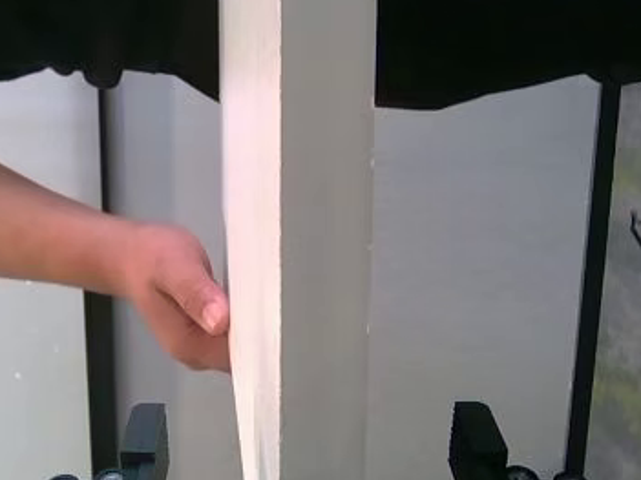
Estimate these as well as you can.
depth reading for the spot at pixel x=64, y=395:
140cm
camera-to-spot at pixel x=479, y=196 distance:
146cm
range to the spot at pixel x=535, y=269:
151cm
depth of the spot at pixel x=550, y=292:
153cm
the spot at pixel x=550, y=292 distance from the spot at pixel x=535, y=269:
6cm
the spot at pixel x=448, y=340 z distance from camera:
150cm
